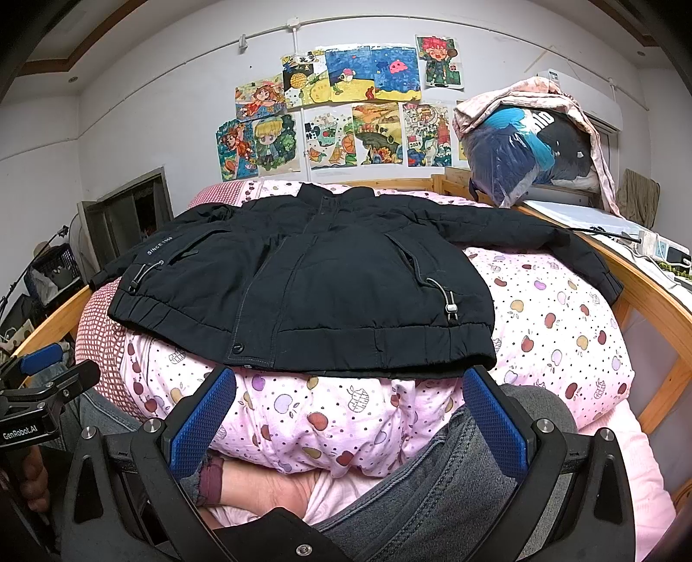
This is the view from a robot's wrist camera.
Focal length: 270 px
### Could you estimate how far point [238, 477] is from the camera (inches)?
8.4 inches

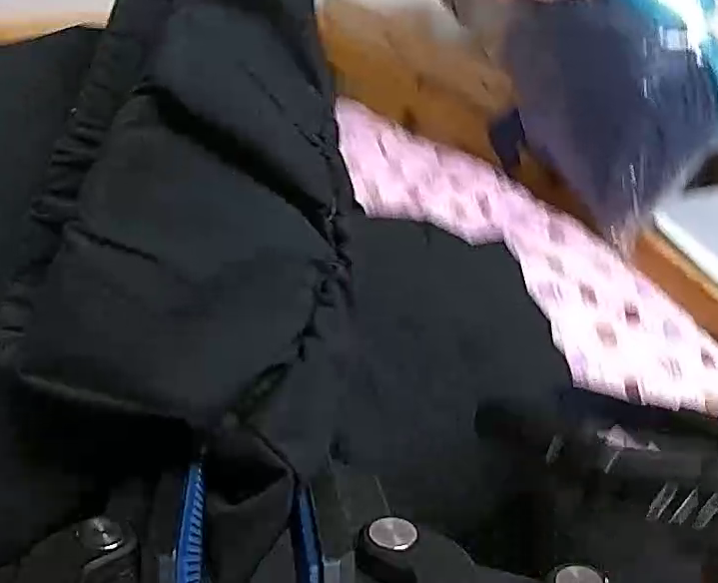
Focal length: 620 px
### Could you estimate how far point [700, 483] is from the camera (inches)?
6.7 inches

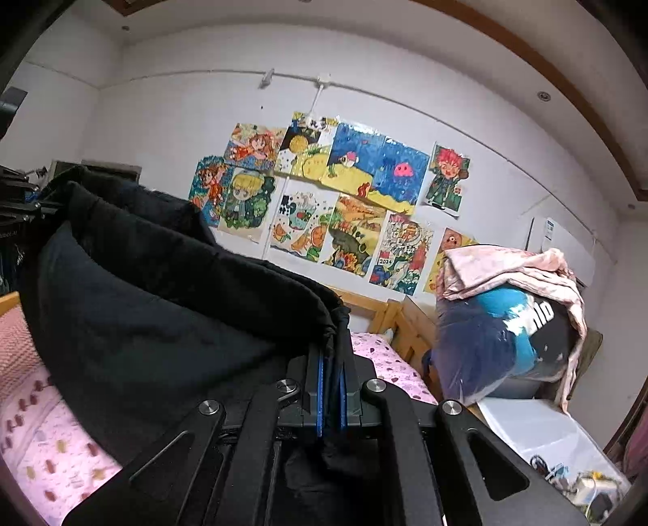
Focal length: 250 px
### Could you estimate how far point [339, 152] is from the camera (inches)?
46.4 inches

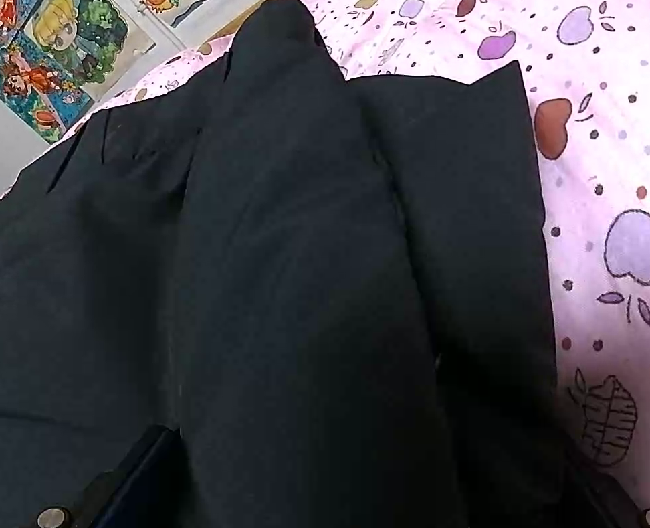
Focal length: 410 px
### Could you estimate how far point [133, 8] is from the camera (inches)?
31.9 inches

